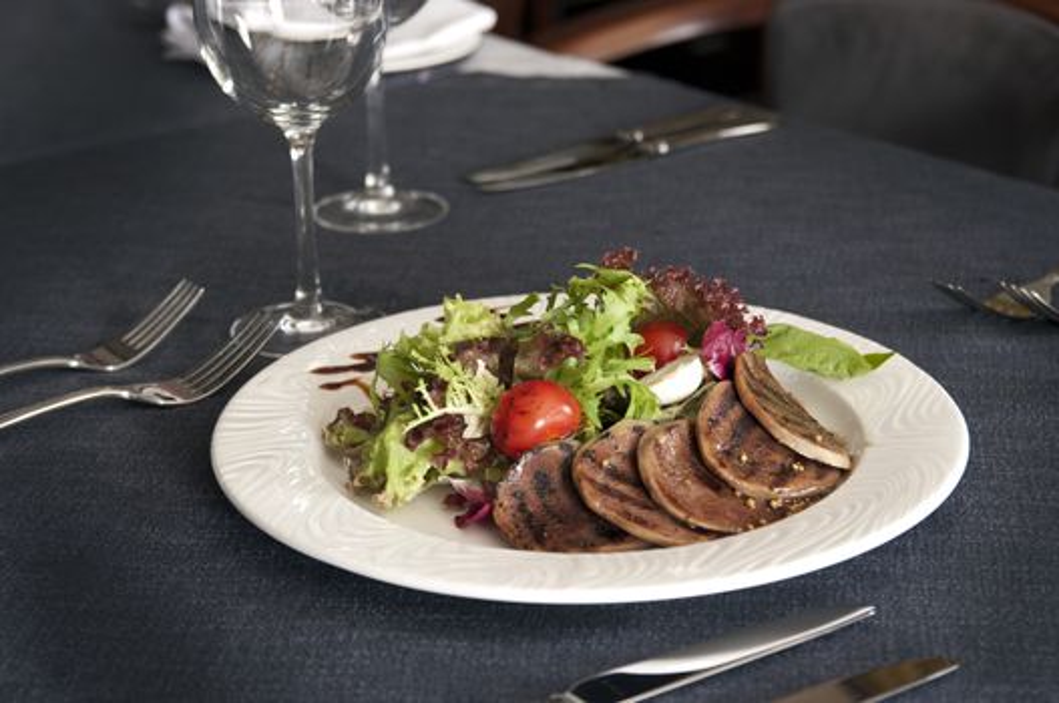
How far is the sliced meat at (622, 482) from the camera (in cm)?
82.9
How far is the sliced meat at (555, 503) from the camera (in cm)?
83.6
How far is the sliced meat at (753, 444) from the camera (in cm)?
85.4
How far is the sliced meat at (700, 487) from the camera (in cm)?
83.7
